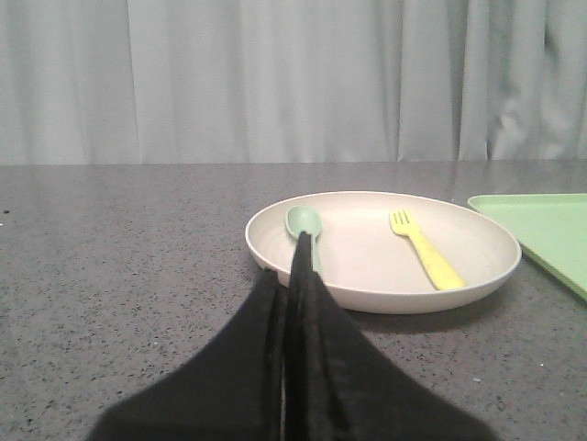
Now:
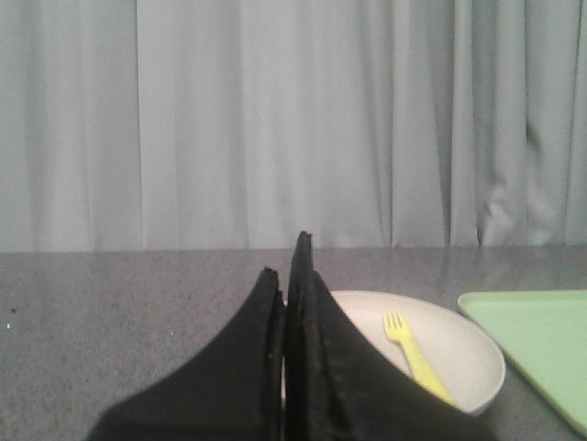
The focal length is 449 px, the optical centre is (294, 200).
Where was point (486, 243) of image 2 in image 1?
[495, 156]
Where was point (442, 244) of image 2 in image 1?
[450, 159]
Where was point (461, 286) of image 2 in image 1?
[470, 191]
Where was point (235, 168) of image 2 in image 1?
[233, 76]
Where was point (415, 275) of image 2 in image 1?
[421, 183]
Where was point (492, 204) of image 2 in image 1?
[504, 117]
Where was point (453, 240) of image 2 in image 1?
[462, 153]
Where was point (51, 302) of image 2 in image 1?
[46, 205]
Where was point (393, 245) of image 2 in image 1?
[399, 159]
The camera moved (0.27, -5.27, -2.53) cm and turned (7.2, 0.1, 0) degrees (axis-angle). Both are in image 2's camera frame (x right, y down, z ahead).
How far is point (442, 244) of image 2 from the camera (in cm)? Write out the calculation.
Same point in image 1: (450, 159)
Lens distortion: small
Without the rotation = (450, 159) rotated by (-7.2, -0.1, 0) degrees = (449, 216)
Disparity in y = 216 − 244 = -28 px
Pixels from centre = 216 − 200 = 16 px
Depth = (focal length × move down − pixels from centre × move ahead) ÷ disparity = (449 × (-5.27) − 16 × (-2.53)) ÷ (-28) = (-2366.23 − (-40.48)) ÷ (-28) = -2325.75 ÷ (-28) = 83.1 cm
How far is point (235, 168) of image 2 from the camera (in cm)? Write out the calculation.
Same point in image 1: (233, 76)
Lens distortion: small
Without the rotation = (233, 76) rotated by (-7.2, -0.1, 0) degrees = (234, 135)
Disparity in y = 135 − 168 = -33 px
Pixels from centre = 135 − 200 = -65 px
Depth = (focal length × move down − pixels from centre × move ahead) ÷ disparity = (449 × (-5.27) − (-65) × (-2.53)) ÷ (-33) = (-2366.23 − 164.45) ÷ (-33) = -2530.68 ÷ (-33) = 76.7 cm
